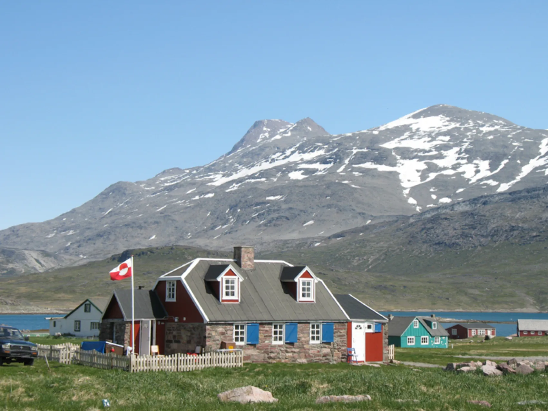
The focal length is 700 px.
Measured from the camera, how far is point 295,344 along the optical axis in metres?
50.4

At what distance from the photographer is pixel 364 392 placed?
29.5 m

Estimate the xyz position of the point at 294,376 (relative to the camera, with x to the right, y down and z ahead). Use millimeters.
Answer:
(1065, 8871, 36500)

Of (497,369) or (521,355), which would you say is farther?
(521,355)

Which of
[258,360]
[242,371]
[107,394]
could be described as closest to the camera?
[107,394]

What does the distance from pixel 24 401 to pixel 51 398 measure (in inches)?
43.7

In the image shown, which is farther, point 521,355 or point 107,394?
point 521,355

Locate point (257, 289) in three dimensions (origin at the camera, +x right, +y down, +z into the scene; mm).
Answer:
(-1209, 6247, 52094)

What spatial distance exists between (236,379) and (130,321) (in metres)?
17.5

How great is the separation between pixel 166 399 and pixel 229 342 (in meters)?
20.2

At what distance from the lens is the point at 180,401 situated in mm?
26844

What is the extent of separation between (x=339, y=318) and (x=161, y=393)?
2591 centimetres

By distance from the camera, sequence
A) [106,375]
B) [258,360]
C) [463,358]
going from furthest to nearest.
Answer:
[463,358] > [258,360] > [106,375]

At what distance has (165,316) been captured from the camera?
5044 cm

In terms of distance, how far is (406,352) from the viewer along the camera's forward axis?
74.1 metres

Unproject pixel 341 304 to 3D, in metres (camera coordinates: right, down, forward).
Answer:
(5.58, 8.16, 57.66)

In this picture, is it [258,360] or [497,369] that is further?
[258,360]

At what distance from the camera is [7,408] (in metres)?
24.0

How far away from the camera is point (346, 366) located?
4778cm

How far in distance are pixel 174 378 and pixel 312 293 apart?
2216 cm

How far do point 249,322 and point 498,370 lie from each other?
58.8 feet

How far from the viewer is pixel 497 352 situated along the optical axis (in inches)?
3039

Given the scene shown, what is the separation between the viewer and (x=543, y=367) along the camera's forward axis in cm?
4003
